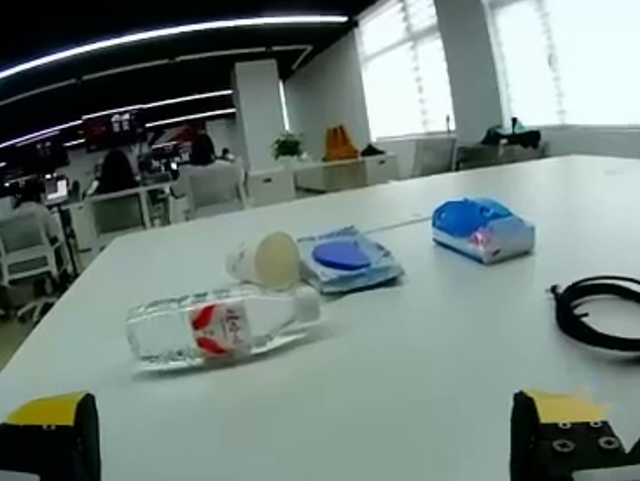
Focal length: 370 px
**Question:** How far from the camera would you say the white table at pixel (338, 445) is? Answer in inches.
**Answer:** Maybe 8.0 inches.

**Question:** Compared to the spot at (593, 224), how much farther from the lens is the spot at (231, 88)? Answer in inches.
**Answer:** 190.3 inches, approximately.

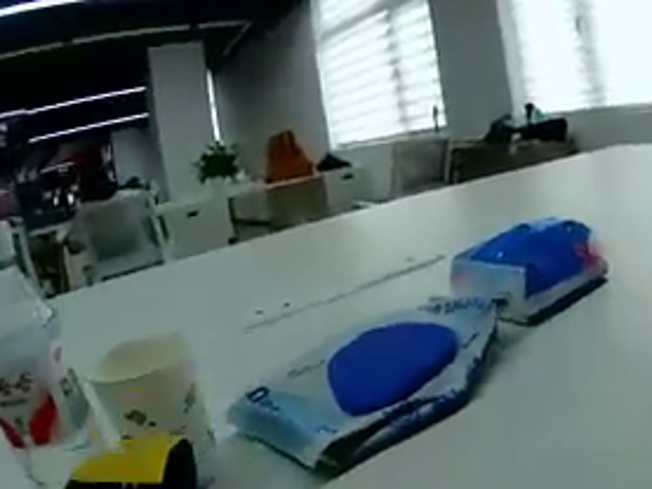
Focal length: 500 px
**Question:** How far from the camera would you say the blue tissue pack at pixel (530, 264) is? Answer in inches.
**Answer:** Maybe 16.2 inches.

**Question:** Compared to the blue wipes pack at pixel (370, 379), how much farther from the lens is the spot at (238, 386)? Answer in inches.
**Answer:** 3.0 inches, approximately.

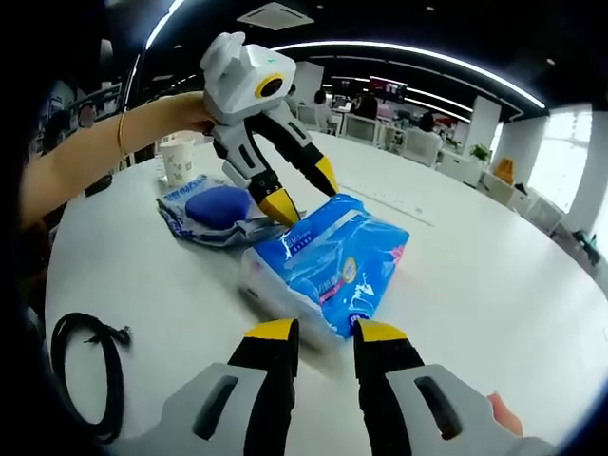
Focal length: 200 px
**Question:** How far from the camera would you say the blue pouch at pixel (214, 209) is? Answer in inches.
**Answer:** Maybe 8.9 inches.

